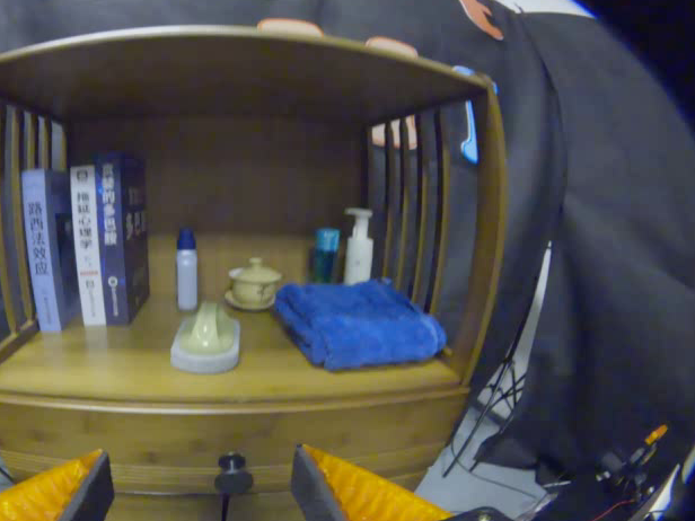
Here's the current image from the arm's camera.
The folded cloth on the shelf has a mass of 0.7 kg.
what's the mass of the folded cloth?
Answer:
The folded cloth has a mass of 0.7 kg.
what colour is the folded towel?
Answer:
The towel is blue.
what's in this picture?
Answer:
A wooden shelf unit holding books, bottles, a lidded cup on a saucer and a folded cloth, with orange-padded gripper fingers at the bottom edge.
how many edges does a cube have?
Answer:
12 edges
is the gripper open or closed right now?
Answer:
It's open.
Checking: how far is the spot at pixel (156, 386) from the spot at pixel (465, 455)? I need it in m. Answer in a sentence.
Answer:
My estimate is 1.261 meters.
